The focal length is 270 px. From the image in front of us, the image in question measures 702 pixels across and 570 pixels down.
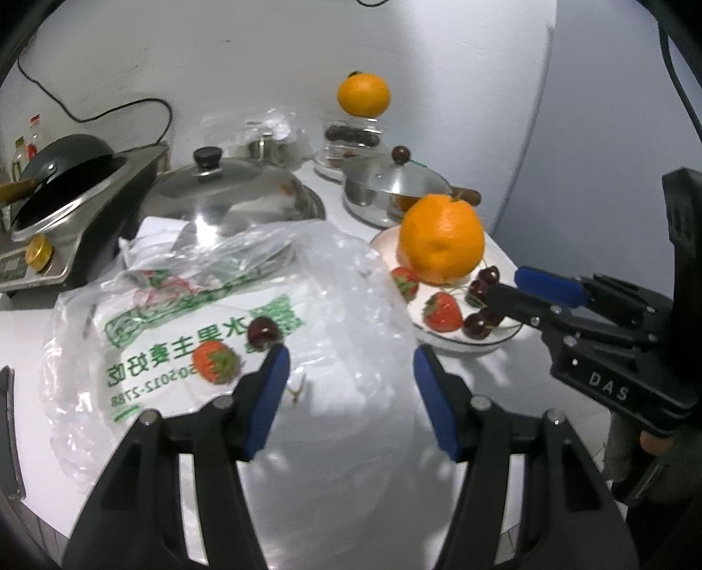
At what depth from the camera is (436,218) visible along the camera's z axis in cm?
24.0

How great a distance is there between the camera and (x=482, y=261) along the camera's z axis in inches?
12.30

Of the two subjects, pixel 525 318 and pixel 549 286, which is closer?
pixel 525 318

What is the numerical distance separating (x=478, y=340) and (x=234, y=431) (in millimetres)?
223

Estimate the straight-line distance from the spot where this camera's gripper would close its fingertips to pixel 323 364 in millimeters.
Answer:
86

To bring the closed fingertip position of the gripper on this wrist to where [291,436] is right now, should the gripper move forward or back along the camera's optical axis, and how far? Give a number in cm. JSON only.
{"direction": "forward", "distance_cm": 3.0}

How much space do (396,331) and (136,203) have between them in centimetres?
37.0

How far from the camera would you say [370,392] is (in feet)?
0.619

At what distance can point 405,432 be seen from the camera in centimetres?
17.3

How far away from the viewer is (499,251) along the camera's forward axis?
38.4 centimetres

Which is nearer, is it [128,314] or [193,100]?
[128,314]

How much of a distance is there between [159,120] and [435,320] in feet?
2.203

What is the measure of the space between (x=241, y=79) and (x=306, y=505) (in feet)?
2.206

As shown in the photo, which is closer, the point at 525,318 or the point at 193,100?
the point at 525,318

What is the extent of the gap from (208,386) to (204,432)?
0.460ft

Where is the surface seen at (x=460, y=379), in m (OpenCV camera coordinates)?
(0.041, 0.035, 0.089)

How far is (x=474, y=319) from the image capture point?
0.734ft

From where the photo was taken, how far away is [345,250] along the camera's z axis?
0.221 metres

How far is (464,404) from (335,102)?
0.615m

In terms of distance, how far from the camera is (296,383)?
192mm

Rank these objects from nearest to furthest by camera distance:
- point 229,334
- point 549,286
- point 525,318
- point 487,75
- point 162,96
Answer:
point 525,318 → point 549,286 → point 229,334 → point 162,96 → point 487,75

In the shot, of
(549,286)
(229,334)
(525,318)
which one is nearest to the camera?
(525,318)

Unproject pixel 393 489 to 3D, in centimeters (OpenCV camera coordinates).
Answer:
(2.9, 13.8, 13.9)

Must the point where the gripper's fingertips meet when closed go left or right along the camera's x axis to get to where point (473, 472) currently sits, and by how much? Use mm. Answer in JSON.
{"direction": "right", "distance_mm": 30}

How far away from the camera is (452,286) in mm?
284

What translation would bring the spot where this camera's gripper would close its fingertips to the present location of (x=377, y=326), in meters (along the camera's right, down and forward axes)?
(0.020, -0.005, 0.058)

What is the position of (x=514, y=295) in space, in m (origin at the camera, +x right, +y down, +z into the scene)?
(0.095, 0.007, 0.135)
